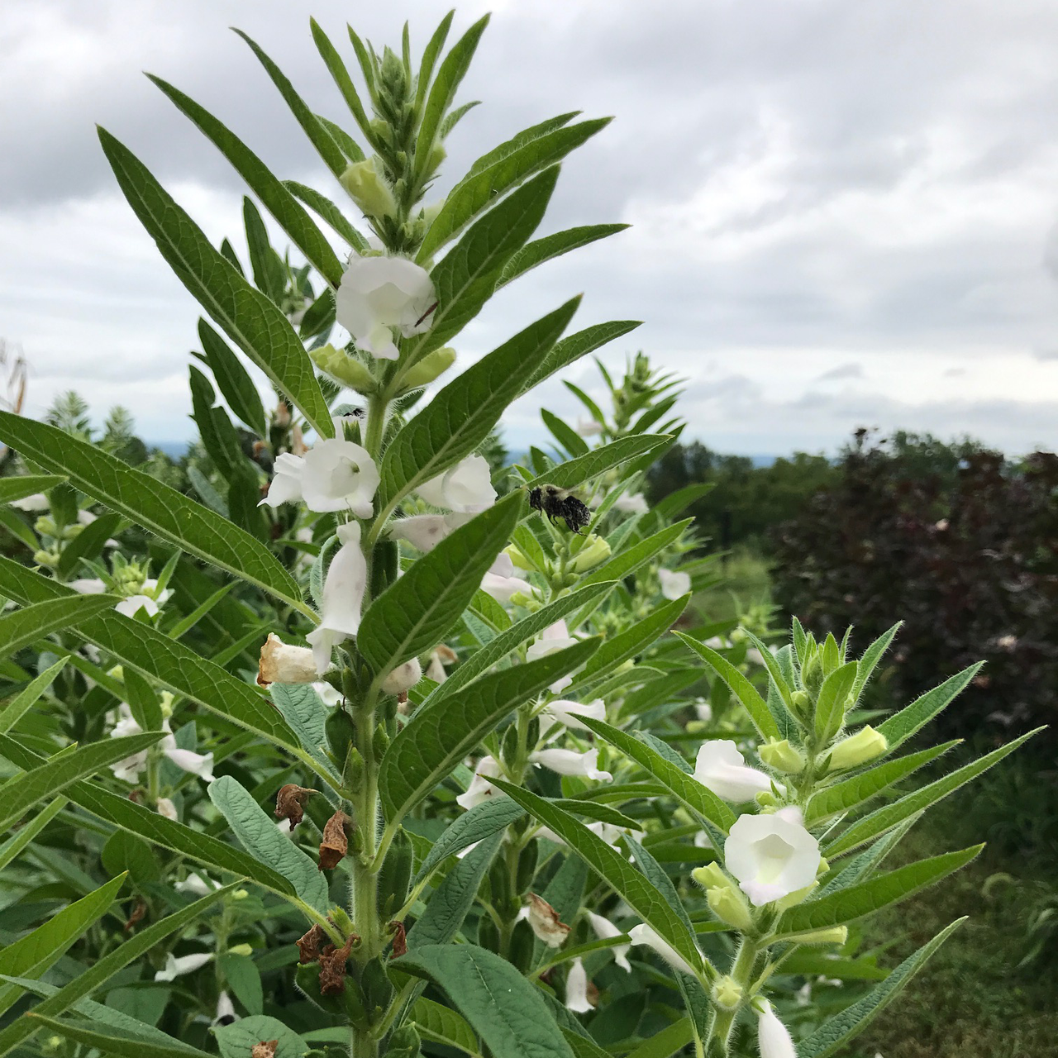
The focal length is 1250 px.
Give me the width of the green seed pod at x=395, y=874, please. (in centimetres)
0.8 centimetres
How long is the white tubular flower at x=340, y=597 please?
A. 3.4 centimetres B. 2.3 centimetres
A
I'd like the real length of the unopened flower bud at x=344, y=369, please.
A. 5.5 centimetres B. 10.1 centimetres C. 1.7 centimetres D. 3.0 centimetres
C
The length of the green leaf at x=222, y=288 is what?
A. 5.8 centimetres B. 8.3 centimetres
B
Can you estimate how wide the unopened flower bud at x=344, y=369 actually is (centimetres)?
0.7 centimetres
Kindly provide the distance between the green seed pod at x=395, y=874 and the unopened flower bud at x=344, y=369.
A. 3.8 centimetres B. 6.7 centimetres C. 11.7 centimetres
C
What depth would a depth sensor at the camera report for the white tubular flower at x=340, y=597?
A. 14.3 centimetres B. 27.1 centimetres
B
